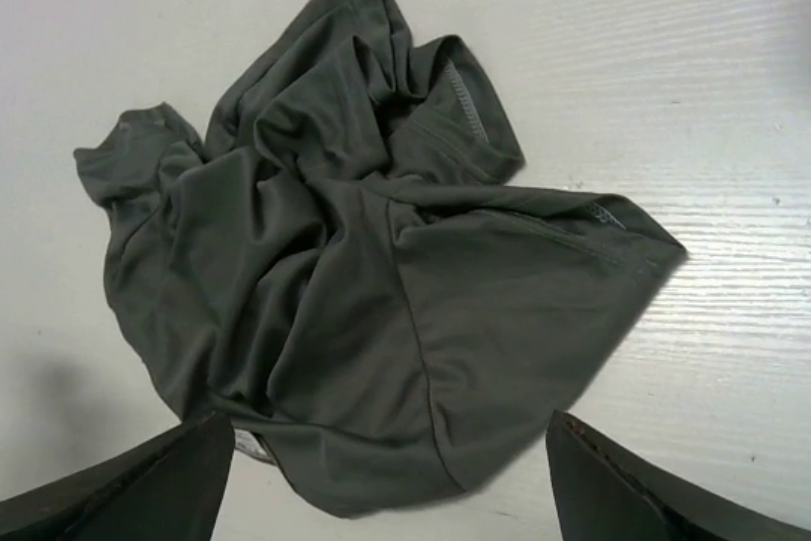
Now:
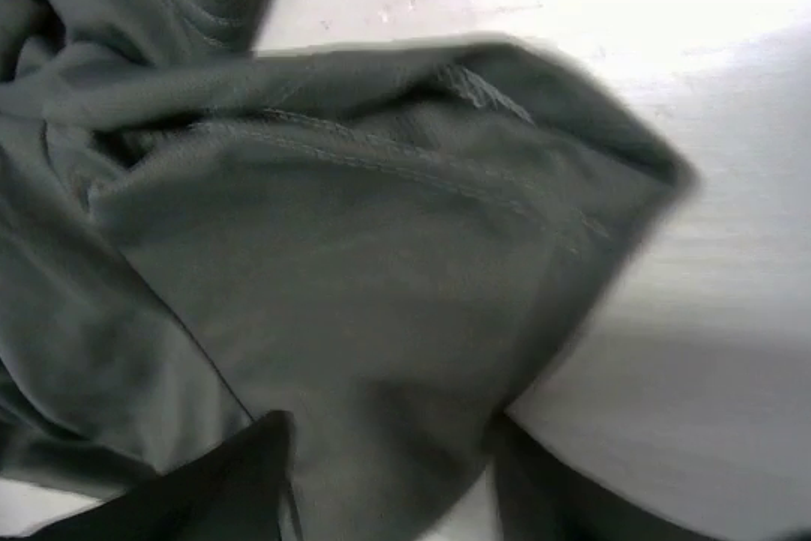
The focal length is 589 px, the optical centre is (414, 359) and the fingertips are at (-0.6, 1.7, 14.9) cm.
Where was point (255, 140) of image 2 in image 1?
[502, 219]
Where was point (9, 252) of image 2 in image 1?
[355, 246]
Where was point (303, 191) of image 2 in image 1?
[516, 250]
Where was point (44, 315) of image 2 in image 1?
[341, 288]
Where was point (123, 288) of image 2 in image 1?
[392, 284]
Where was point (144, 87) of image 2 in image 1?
[453, 190]
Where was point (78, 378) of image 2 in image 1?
[324, 337]
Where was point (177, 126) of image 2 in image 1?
[460, 211]
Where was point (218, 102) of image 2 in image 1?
[489, 201]
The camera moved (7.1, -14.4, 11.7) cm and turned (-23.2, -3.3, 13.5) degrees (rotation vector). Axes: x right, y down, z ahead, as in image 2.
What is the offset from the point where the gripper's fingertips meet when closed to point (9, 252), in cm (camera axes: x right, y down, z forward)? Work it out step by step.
Same point in image 1: (355, 246)
Lens distortion: small
Corrected for the turn = (355, 246) rotated by (23.2, 3.3, -13.5) degrees = (321, -18)
Disparity in x = 321 - 9 = 312 px
Pixels from centre = 321 - 414 = -93 px
Depth = (focal length · move right - pixels from centre · move ahead) / disparity = (589 · 7.1 - (-93) · 11.7) / 312 = (4181.9 - (-1088.1)) / 312 = 5270 / 312 = 16.9 cm
Right of the camera ≈ -11.8 cm
Down from the camera ≈ -3.1 cm
Offset = (right, down, depth) - fingertips = (-11.8, -3.1, 16.9) - (-0.6, 1.7, 14.9) = (-11.2, -4.8, 2.0) cm
Between the fingers? no
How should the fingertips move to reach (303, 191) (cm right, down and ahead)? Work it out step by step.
Same point in image 1: (516, 250)
Lens distortion: small
Corrected for the turn = (516, 250) rotated by (23.2, 3.3, -13.5) degrees = (508, -67)
Disparity in y = -67 - 191 = -258 px
Pixels from centre = -67 - 359 = -426 px
Depth = (focal length · move down - pixels from centre · move ahead) / disparity = (589 · (-14.4) - (-426) · 11.7) / (-258) = (-8481.6 - (-4984.2)) / (-258) = -3497.4 / (-258) = 13.6 cm
Right of the camera = (x - centre x) · depth / focal length = (303 - 414) · 13.6 / 589 = -2.6 cm
Down from the camera = (y - centre y) · depth / focal length = (191 - 359) · 13.6 / 589 = -3.9 cm
Offset = (right, down, depth) - fingertips = (-2.6, -3.9, 13.6) - (-0.6, 1.7, 14.9) = (-2.0, -5.6, -1.3) cm
Between the fingers? no
